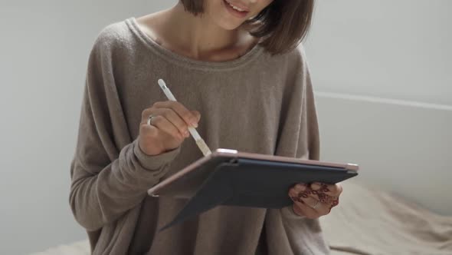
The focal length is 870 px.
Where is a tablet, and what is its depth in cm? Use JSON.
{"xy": [244, 181], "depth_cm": 118.6}
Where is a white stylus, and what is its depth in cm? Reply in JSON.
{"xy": [190, 128], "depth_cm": 122.5}
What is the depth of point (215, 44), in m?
1.49
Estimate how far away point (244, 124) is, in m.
1.45
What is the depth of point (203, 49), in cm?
147.0
